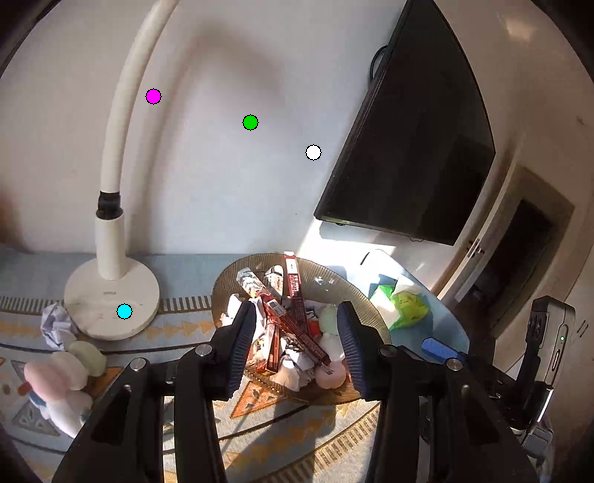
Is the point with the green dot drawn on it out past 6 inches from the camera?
Yes
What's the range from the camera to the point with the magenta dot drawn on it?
Around 8.4 inches
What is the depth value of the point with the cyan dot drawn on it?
Around 8.9 inches
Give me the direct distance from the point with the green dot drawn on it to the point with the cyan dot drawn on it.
Around 12.9 inches
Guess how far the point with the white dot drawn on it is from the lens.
Around 15.9 inches
